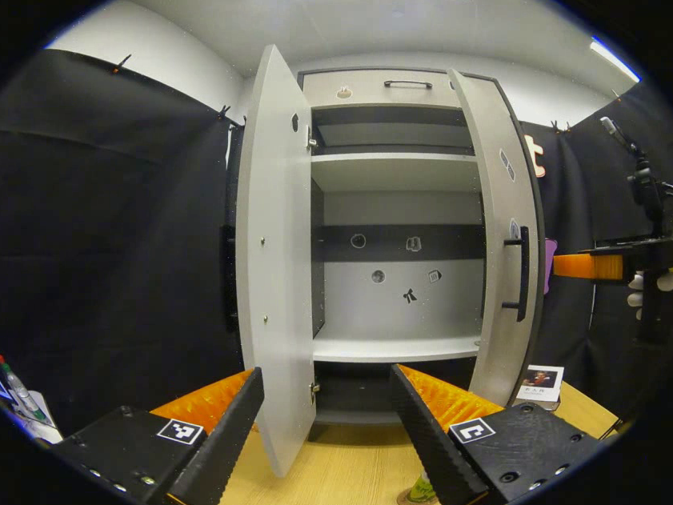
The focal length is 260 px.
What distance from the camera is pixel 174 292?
78.0cm

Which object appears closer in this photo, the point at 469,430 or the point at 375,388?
the point at 469,430

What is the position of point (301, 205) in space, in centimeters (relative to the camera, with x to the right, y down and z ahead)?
(-5.8, -8.9, 41.9)

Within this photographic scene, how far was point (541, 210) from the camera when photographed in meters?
0.40

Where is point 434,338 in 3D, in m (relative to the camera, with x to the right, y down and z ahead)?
(0.235, 0.229, 0.554)

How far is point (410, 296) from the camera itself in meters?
0.70

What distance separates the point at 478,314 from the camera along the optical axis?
2.238 feet

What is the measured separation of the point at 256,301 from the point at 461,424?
0.732 ft

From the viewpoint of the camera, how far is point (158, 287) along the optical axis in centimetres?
71.1

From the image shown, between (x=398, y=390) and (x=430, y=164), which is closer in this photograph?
(x=398, y=390)

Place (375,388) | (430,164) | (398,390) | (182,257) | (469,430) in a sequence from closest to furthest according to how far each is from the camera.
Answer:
(469,430)
(398,390)
(430,164)
(375,388)
(182,257)

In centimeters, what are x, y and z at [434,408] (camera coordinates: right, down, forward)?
(4.5, 7.9, 9.0)

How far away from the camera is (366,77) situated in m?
0.46

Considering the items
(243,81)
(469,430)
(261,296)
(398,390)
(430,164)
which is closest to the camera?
(469,430)

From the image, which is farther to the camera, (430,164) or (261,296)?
(430,164)

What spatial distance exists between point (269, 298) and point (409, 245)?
0.51m

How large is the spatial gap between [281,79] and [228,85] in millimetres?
1458

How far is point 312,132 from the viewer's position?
51.8 cm

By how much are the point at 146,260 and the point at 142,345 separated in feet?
1.06

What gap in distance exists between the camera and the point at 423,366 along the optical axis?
663 mm

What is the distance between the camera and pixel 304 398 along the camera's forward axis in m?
0.40

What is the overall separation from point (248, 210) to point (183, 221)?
0.75m

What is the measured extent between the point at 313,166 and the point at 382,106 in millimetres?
216
